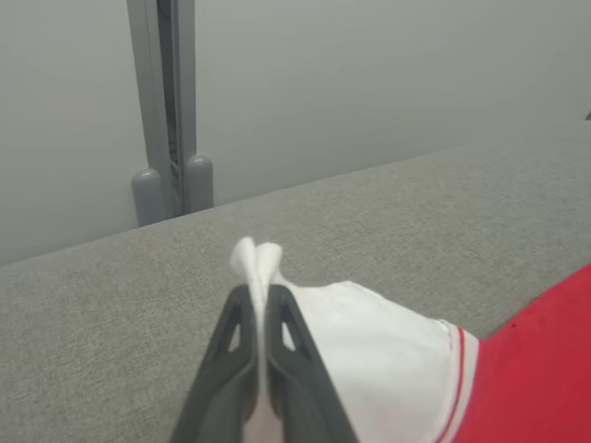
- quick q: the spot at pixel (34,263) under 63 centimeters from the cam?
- Yes
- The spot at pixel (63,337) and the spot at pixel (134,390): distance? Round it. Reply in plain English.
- They're about 6 centimeters apart.
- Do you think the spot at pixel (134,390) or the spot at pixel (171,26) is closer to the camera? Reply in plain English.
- The spot at pixel (134,390), it seems.
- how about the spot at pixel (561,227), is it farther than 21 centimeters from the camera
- Yes
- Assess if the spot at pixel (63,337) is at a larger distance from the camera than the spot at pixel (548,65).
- No
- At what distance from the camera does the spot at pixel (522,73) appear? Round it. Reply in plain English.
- Around 80 centimeters.
